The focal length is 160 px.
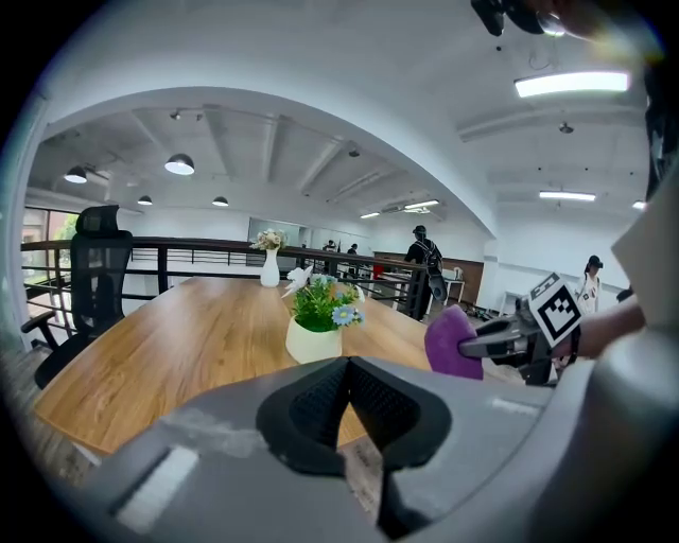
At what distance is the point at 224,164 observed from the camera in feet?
11.691

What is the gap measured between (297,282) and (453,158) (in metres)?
3.164

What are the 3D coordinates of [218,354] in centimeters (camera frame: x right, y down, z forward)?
(-26.0, 16.8, 26.1)

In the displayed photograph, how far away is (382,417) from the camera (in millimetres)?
72

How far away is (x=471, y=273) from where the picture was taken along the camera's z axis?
4155mm

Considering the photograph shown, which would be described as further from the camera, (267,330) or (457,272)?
(457,272)

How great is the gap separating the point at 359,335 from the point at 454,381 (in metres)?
0.413

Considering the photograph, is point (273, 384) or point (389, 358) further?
point (389, 358)

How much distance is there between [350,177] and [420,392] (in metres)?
5.028

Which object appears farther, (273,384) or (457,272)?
(457,272)

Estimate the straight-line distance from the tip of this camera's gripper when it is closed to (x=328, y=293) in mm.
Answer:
214

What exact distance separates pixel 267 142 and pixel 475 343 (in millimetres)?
4594

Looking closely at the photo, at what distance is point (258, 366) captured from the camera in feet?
0.869

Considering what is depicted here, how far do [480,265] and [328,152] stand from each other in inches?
203.61

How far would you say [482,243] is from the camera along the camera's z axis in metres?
3.838

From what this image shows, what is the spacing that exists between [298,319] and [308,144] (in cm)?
416.3

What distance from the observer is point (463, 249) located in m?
4.342

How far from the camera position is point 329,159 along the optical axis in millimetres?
3395

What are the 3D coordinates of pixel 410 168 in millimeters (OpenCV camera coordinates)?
(812, -1291, 1660)

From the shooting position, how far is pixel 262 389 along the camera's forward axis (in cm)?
6.5

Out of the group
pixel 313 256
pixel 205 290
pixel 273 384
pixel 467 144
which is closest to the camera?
pixel 273 384

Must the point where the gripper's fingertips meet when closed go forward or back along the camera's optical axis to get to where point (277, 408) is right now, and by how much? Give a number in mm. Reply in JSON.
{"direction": "back", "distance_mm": 58}

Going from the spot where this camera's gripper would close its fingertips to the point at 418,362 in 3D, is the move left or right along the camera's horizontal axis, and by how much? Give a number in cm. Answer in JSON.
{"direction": "right", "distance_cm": 17.9}

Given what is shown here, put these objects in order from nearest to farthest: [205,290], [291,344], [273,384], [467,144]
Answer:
[273,384]
[291,344]
[205,290]
[467,144]

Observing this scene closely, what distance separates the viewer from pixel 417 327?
55.7 cm

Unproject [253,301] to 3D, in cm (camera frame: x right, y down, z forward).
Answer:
(-35.9, 11.2, 58.4)

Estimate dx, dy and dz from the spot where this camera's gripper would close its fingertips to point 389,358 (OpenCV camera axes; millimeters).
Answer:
(105, 154, 244)
